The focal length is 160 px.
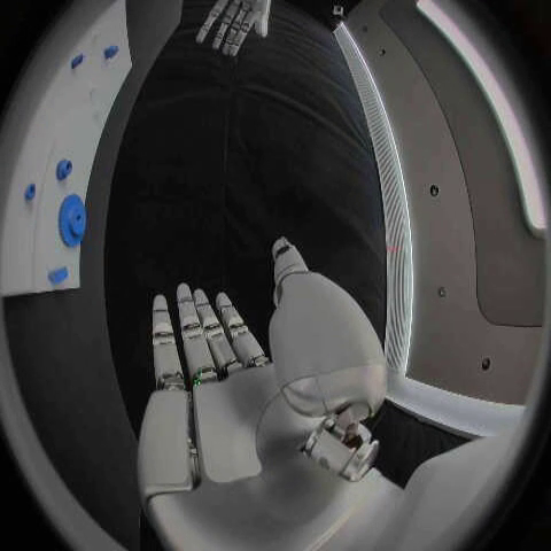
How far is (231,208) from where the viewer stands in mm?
586

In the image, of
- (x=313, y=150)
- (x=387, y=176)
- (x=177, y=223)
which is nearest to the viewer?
(x=177, y=223)

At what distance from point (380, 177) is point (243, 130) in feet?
3.974

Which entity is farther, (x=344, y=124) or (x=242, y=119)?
(x=344, y=124)

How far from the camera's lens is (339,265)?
81.2 centimetres

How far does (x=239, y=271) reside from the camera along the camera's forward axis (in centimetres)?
60.0

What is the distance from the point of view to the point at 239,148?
0.593 m

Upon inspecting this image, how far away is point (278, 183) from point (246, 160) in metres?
0.168

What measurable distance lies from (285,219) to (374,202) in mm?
855

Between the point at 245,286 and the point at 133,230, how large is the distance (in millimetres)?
470

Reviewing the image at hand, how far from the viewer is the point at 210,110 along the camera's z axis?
53.3 centimetres

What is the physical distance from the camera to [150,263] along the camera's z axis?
1.492 feet

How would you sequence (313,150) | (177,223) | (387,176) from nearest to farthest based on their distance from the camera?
(177,223) → (313,150) → (387,176)

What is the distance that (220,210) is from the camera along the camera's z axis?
1.869 ft

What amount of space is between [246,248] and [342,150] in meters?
0.871

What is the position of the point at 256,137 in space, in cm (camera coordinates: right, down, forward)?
(-6.9, -52.2, 62.5)

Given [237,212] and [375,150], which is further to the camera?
[375,150]

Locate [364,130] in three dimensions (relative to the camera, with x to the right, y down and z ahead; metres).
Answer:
(0.848, -1.055, 1.029)

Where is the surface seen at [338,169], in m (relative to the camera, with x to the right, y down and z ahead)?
(0.418, -0.530, 0.835)

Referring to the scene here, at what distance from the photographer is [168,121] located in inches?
18.04

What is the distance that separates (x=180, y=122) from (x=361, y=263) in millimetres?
1157

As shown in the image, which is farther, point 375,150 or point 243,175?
point 375,150

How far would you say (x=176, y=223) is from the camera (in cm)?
50.1
